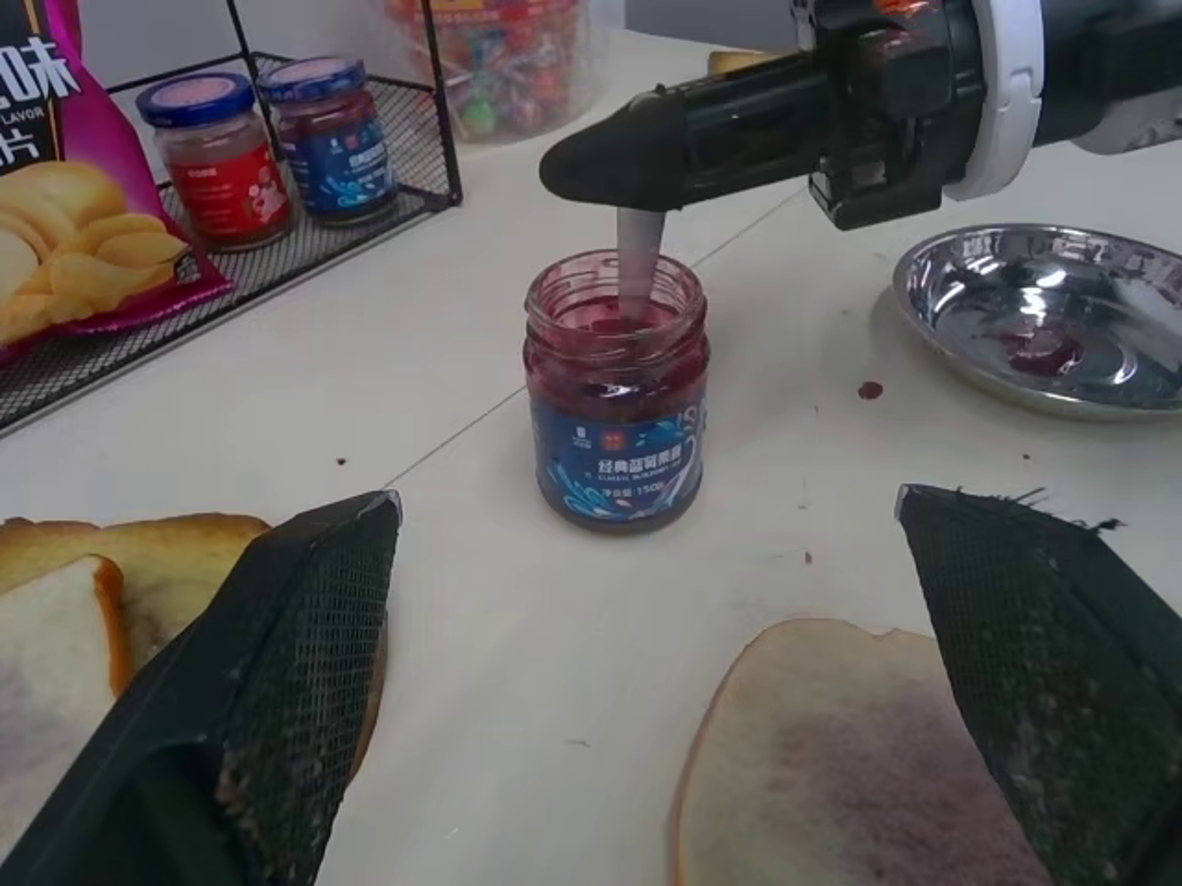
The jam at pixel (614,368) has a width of 51 mm.
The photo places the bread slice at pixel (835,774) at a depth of 173 mm.
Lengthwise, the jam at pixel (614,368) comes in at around 86 mm.
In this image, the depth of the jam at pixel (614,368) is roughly 202 mm.
